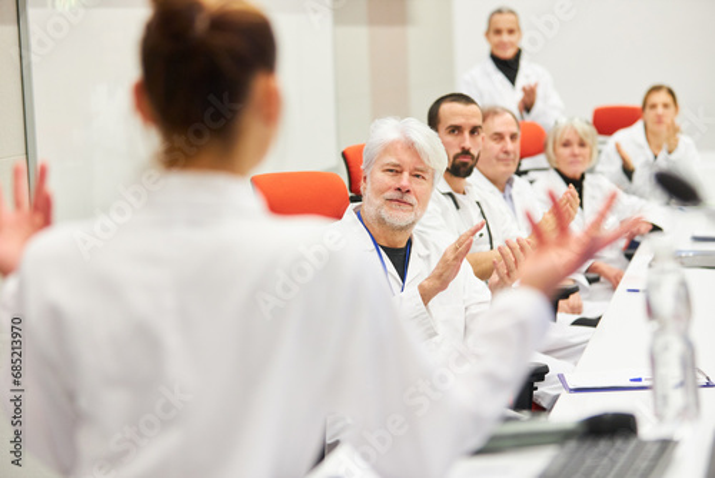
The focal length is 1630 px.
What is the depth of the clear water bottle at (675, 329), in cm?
258.2
